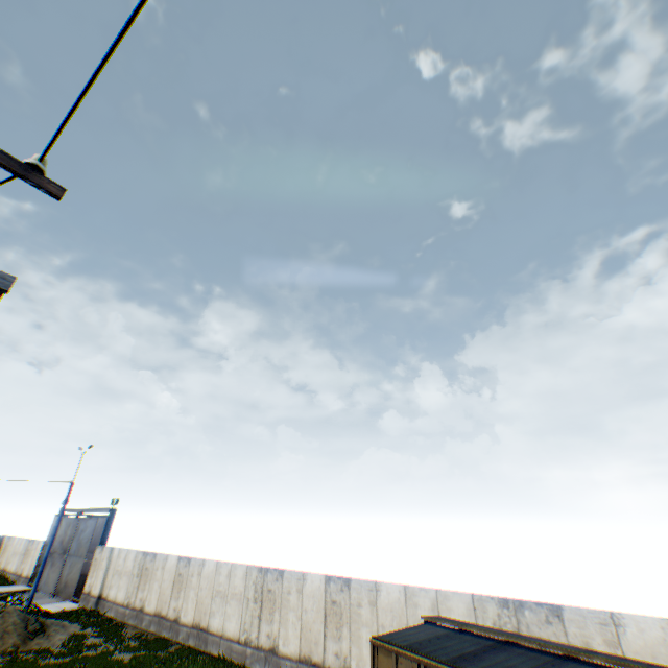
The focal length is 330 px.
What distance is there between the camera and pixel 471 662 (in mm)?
5656

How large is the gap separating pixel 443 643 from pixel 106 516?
97.7 feet

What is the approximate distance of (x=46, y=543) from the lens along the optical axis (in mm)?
31188

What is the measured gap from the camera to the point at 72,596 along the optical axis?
2525 cm

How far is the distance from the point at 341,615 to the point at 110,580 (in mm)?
19388

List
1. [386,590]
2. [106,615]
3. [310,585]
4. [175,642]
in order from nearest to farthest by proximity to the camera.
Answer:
[386,590], [310,585], [175,642], [106,615]

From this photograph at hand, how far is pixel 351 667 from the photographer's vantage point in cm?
1225

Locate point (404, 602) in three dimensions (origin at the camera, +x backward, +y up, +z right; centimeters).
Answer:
(-1208, -972, 255)

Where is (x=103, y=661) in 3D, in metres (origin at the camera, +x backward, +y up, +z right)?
(-14.88, -14.58, -10.26)

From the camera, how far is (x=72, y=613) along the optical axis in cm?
2191

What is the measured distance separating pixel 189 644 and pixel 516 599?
16.3 metres

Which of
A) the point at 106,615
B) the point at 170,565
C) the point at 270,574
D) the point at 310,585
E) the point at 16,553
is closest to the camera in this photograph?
the point at 310,585

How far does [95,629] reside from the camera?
62.8 feet

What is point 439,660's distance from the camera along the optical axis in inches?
232

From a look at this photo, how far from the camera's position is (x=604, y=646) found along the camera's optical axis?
8.92m

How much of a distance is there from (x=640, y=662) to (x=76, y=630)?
26.4 m

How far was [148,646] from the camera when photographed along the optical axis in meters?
16.8

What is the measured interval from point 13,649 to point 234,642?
10773 millimetres

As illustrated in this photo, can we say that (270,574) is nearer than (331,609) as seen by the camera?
No

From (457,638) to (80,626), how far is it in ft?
78.8

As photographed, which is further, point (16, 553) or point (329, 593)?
point (16, 553)

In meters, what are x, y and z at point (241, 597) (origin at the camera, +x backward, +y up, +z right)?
(-16.20, -12.79, -4.48)
